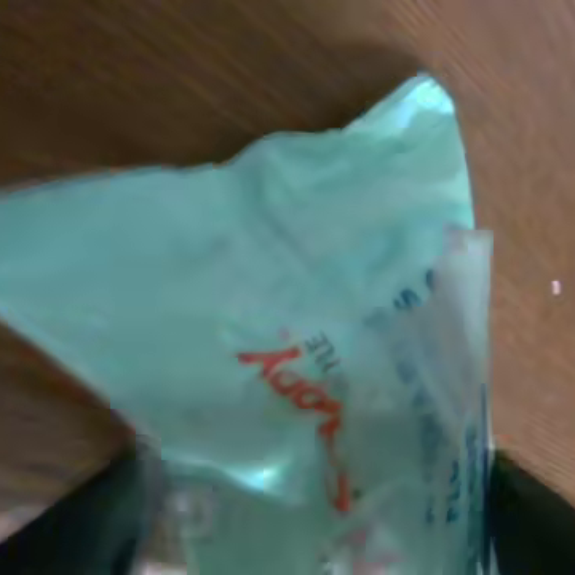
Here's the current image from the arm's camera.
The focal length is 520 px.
tool-frame planar TCP move to the mint wipes pack at pixel 253,289: left 1.0 centimetres and up 3.4 centimetres
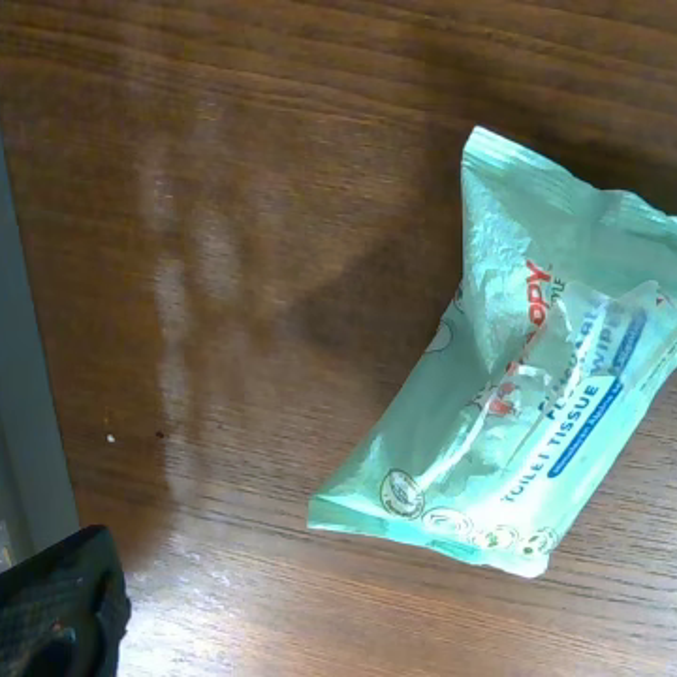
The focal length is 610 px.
tool-frame planar TCP move to the teal tissue packet at pixel 602,281: right 4.2 centimetres and up 2.1 centimetres
